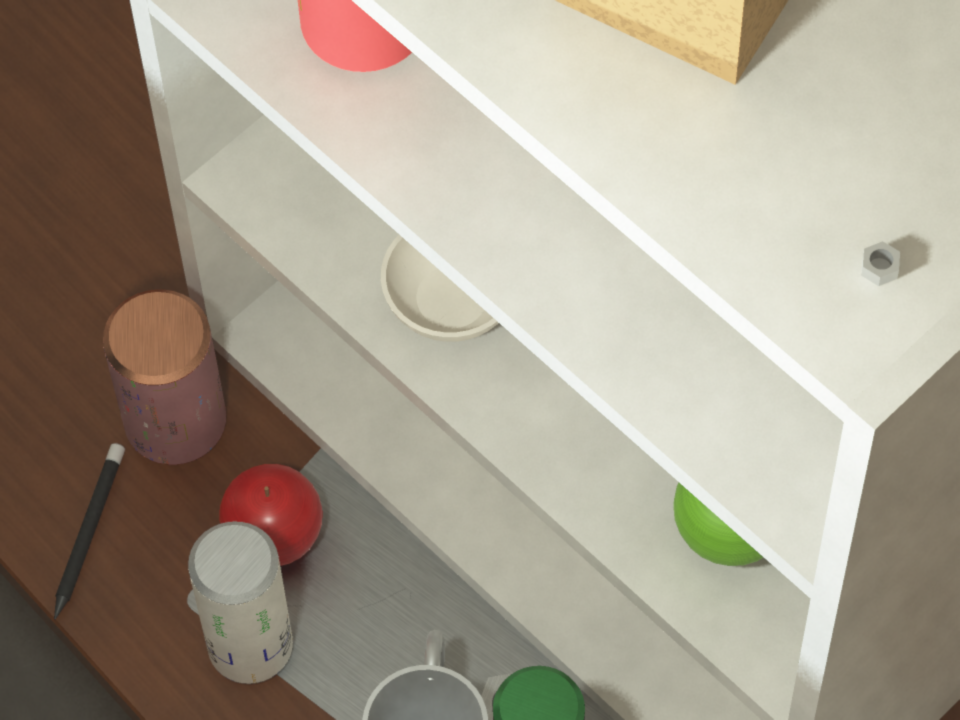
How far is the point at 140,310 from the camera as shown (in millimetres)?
2015

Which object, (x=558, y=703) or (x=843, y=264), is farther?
(x=558, y=703)

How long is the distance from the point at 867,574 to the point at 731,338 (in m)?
0.15

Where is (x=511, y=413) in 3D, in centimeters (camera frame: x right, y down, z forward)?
(1.8, 3.1, 187.5)

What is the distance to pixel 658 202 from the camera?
1.48 meters

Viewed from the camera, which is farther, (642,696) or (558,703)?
(642,696)

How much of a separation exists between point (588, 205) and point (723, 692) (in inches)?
16.65

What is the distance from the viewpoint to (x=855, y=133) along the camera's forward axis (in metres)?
1.49

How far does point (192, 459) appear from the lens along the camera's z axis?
2.10 meters

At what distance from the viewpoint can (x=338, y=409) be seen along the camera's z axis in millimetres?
2100

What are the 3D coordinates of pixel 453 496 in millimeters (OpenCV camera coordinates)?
(-17, 86, 2071)

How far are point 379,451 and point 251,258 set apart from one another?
0.485 feet

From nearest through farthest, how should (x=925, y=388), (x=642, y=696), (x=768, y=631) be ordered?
1. (x=925, y=388)
2. (x=768, y=631)
3. (x=642, y=696)

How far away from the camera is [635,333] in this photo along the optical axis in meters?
1.67

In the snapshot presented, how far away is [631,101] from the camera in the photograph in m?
1.50

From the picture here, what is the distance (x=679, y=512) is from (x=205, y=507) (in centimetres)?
40.4

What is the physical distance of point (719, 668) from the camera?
5.911 feet
